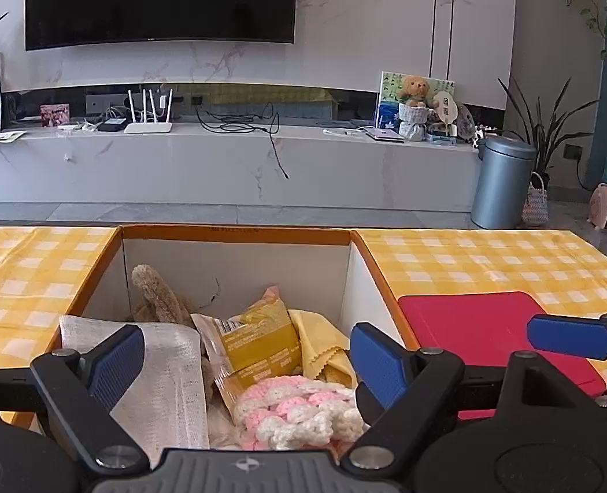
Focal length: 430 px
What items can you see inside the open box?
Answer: White cloth, yellow packet, yellow cloth, pink and white knitted item, brown fuzzy item
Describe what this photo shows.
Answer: An open box with an orange rim sits on a table with a yellow checked cloth, holding a white cloth, a yellow packet, a pink and white knitted item and other soft things. Black and blue gripper parts are at the front, and a red flat item lies on the right. Behind the table is a long, low cabinet with a router and a teddy bear on it, below a wall-mounted TV.
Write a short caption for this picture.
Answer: Gripper over a box of soft items in a living room
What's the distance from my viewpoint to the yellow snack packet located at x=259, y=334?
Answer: 29.6 centimeters
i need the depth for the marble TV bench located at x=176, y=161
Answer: 158.8 centimeters
